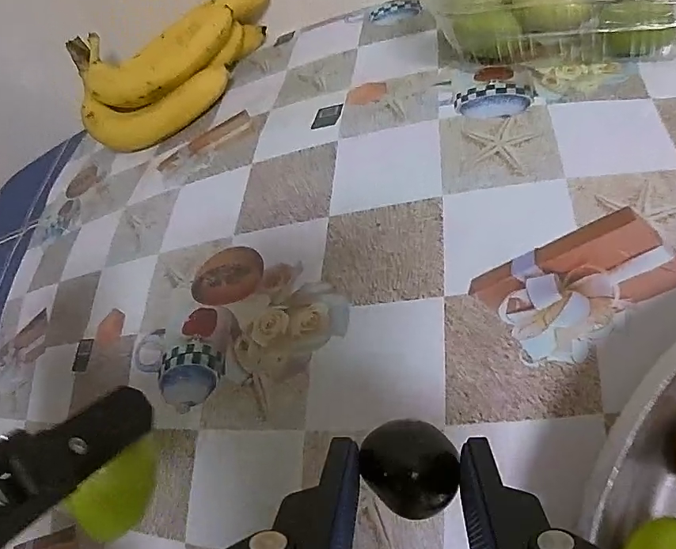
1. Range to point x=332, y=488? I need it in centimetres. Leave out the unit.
9.3
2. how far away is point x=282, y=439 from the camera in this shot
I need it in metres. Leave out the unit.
0.222
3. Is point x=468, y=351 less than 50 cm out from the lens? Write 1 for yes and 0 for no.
1
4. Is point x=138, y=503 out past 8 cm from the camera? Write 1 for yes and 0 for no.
1
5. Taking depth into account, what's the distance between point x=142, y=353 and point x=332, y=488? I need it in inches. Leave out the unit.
9.2
